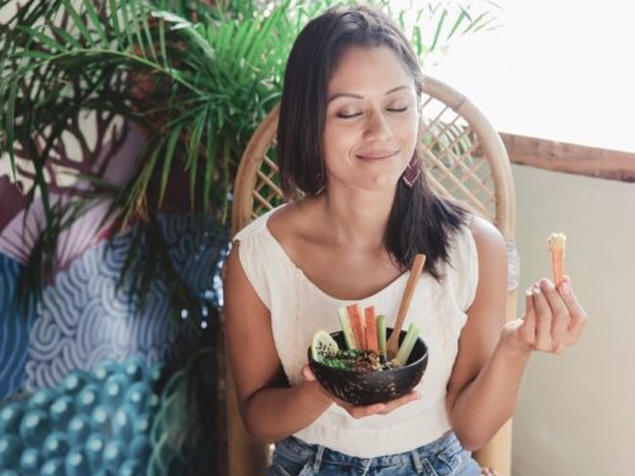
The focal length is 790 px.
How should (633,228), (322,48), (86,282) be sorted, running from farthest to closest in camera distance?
1. (86,282)
2. (633,228)
3. (322,48)

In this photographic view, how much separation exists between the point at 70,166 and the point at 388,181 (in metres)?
0.80

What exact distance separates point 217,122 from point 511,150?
585 mm

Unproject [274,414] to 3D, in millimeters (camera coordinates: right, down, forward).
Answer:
(-63, 259, 1155)

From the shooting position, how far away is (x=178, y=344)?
1.86 m

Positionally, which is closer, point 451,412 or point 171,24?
point 451,412

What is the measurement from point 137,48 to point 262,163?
0.37 metres

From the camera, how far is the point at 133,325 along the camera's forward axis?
5.81 ft

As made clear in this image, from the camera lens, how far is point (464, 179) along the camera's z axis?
144 centimetres

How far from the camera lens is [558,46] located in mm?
1688

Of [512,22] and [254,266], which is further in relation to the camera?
[512,22]

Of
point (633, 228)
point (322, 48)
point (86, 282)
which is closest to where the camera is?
point (322, 48)

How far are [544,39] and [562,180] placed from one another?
1.19 feet

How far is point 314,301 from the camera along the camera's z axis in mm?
1182

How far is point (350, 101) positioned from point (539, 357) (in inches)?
33.0

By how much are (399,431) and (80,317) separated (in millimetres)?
819

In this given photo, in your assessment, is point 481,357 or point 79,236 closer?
point 481,357

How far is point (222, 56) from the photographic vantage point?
1457mm

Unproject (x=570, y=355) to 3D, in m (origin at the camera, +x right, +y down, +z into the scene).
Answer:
(0.50, 0.23, 1.57)

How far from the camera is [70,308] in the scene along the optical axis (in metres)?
1.66

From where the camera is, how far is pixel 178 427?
186 cm

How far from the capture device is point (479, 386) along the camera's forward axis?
1.11 m

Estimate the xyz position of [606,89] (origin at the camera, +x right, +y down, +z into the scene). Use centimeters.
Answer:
(59, -31, 162)
